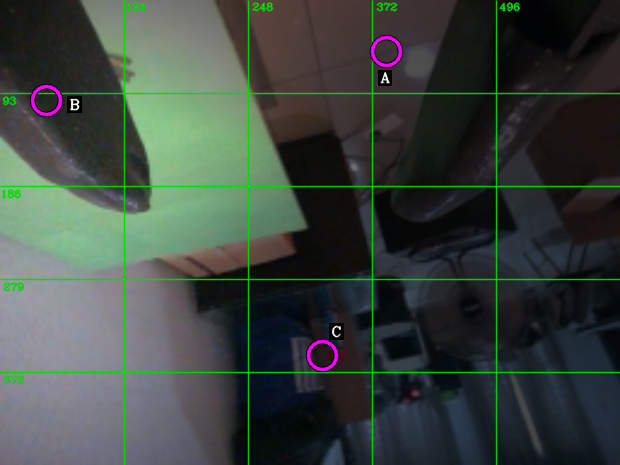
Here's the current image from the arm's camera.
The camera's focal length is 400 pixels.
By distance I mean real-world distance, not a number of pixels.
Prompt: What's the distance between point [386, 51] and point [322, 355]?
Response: 979 mm or so.

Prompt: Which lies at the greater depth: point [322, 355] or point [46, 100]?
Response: Point [322, 355].

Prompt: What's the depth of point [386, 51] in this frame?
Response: It's 1076 mm away.

